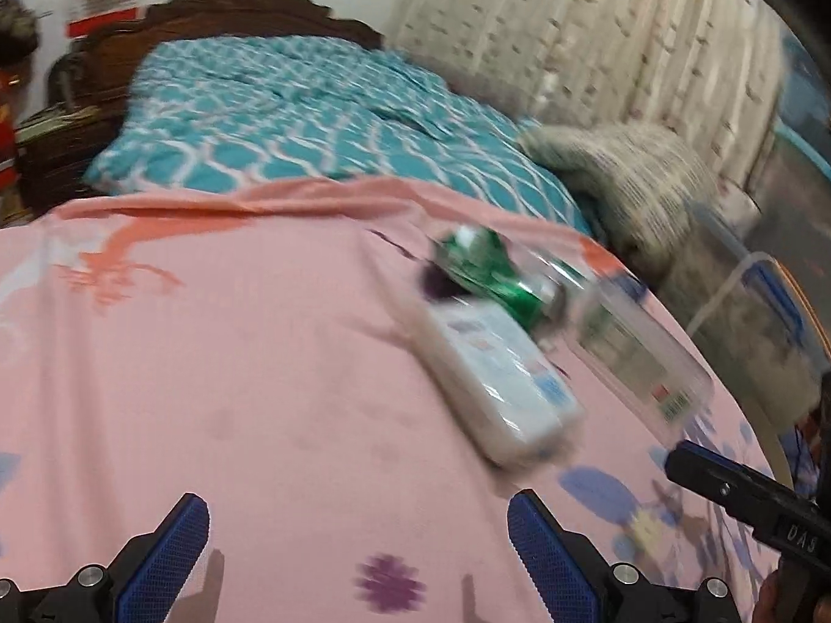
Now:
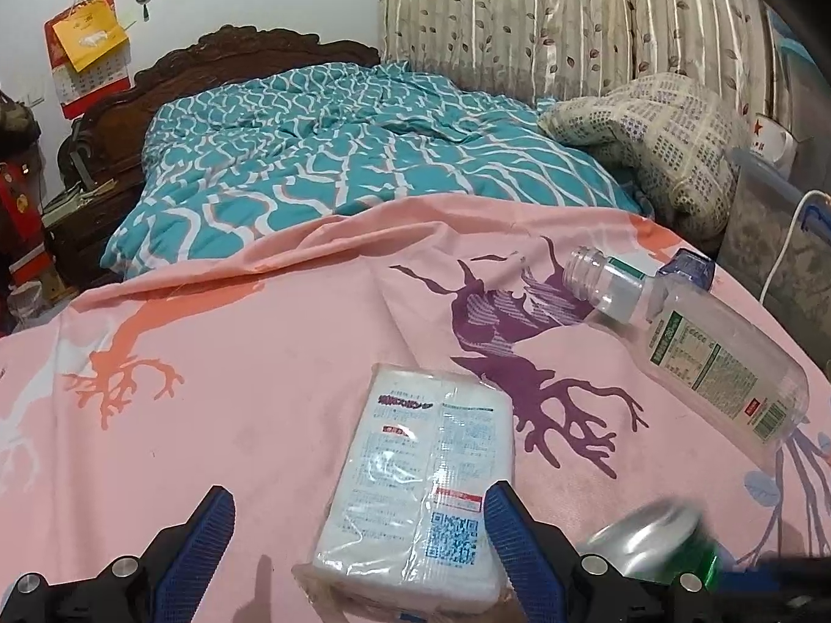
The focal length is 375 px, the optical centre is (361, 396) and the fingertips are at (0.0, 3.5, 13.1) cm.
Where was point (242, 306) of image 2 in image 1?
[236, 236]
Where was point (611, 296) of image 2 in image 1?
[553, 290]
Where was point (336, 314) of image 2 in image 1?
[322, 256]
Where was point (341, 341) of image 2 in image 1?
[327, 277]
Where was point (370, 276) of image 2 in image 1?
[354, 233]
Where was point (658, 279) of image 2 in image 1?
[596, 286]
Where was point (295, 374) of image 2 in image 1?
[286, 294]
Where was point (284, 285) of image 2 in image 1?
[274, 226]
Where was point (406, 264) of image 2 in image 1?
[382, 230]
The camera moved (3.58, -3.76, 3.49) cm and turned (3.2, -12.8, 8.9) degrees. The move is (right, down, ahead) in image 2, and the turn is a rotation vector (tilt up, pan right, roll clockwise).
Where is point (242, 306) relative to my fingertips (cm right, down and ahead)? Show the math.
In image 1: (236, 236)
Lens distortion: too large to triangulate
Depth by eye ~ 28.3 cm
Right of the camera ~ -9.5 cm
Down from the camera ~ -7.1 cm
Offset = (right, down, depth) - fingertips = (-9.5, -7.1, 28.3) - (0.0, 3.5, 13.1) = (-9.5, -10.6, 15.2) cm
Between the fingers? no
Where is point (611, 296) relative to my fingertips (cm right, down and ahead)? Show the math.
In image 1: (553, 290)
Lens distortion: too large to triangulate
Depth by eye ~ 21.1 cm
Right of the camera ~ 17.3 cm
Down from the camera ~ -6.9 cm
Offset = (right, down, depth) - fingertips = (17.3, -6.9, 21.1) - (0.0, 3.5, 13.1) = (17.3, -10.4, 8.0) cm
Between the fingers? no
